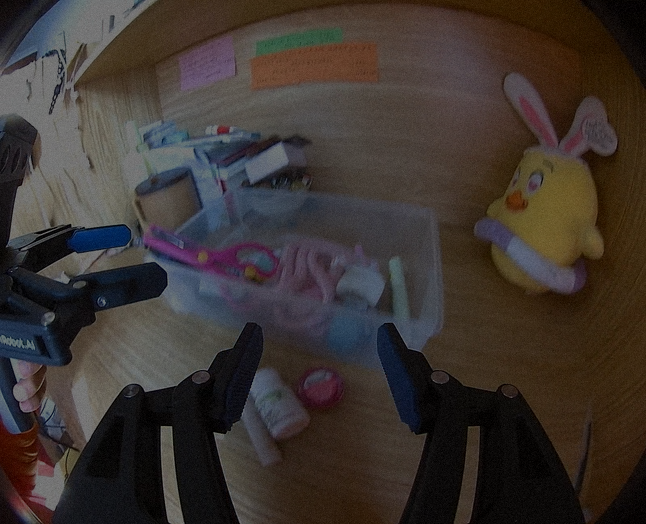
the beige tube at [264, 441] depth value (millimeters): 138
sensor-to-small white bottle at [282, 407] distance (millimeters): 146
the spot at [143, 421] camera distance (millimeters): 51
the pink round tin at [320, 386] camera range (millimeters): 175
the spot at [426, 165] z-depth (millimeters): 325
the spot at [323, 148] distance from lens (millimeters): 368
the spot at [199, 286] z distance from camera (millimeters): 197
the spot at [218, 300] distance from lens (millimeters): 202
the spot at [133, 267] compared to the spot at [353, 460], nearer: spot at [133, 267]
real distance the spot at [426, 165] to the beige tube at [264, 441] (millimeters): 384
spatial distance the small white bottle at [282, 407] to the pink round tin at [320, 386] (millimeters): 38
